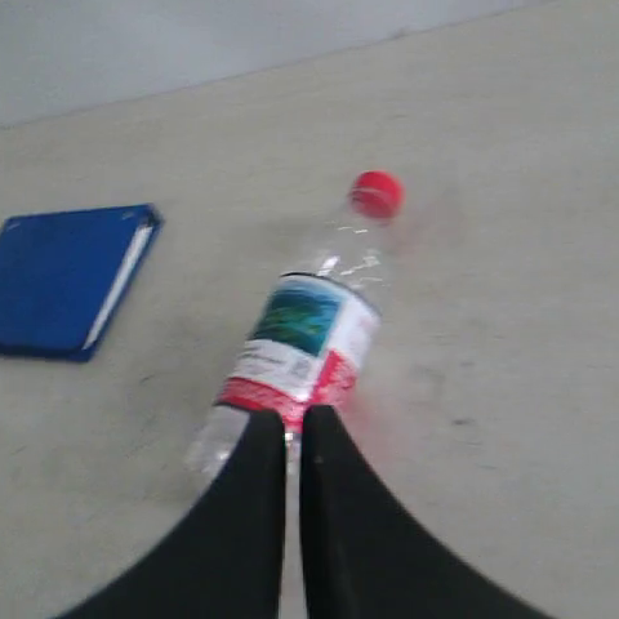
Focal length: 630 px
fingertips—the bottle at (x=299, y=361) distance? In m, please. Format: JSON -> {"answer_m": 0.207}
